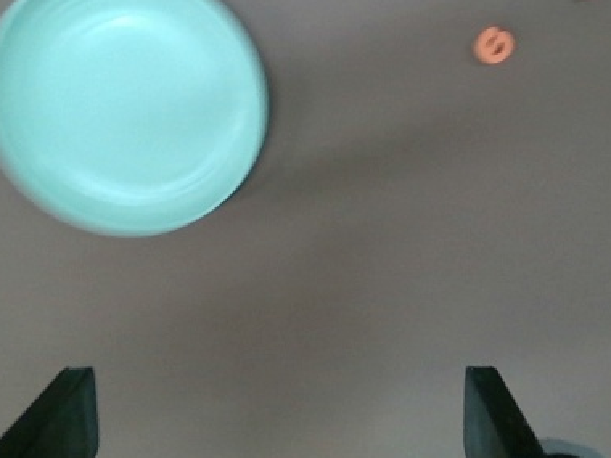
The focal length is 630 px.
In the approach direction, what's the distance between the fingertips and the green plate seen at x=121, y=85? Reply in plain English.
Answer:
Depth-wise, along the approach, the green plate lies in front of the fingers by 29.9 centimetres.
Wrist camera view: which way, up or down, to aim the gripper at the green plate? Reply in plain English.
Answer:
Pointing the TCP at the green plate means moving it in the image up.
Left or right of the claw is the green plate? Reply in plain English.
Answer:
In this image, the green plate sits on the gripper's left.
